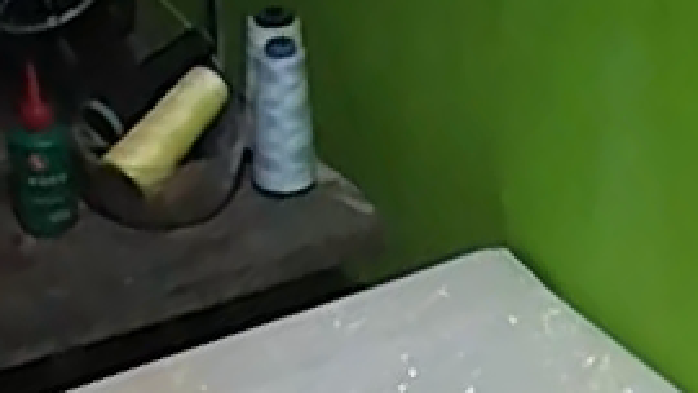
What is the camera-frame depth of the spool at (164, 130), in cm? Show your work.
Edges: (124, 177), (223, 78)
Actual span across the view ≈ 9.9 cm
Span in pixels = sqrt((223 - 124)^2 + (177 - 78)^2) = 140 px
Focal length ≈ 1480 px
Depth = focal length * actual span / span in pixels = 1480 * 9.9 / 140 = 104.7 cm
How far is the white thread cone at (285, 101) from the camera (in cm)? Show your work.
Edges: (272, 6), (286, 196)
Actual span across the view ≈ 14.0 cm
Span in pixels = sqrt((286 - 272)^2 + (196 - 6)^2) = 191 px
Depth = focal length * actual span / span in pixels = 1480 * 14.0 / 191 = 108.5 cm
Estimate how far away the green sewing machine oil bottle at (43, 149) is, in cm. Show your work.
Edges: (29, 61), (50, 237)
Actual span across the view ≈ 12.3 cm
Span in pixels = sqrt((50 - 29)^2 + (237 - 61)^2) = 177 px
Depth = focal length * actual span / span in pixels = 1480 * 12.3 / 177 = 102.8 cm
